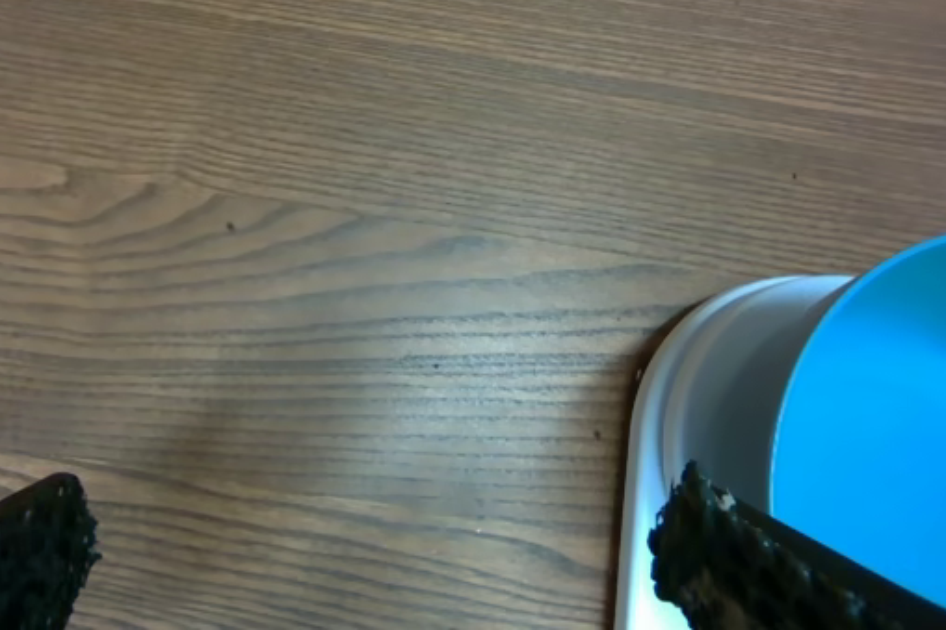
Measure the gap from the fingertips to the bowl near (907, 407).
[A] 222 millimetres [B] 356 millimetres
A
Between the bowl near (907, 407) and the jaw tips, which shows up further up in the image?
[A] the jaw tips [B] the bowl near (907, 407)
B
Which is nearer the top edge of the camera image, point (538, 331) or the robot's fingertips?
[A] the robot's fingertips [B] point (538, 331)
B
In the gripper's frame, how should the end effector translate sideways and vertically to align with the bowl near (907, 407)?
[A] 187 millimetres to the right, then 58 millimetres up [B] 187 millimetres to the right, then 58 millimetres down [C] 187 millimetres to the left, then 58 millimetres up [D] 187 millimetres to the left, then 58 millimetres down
B
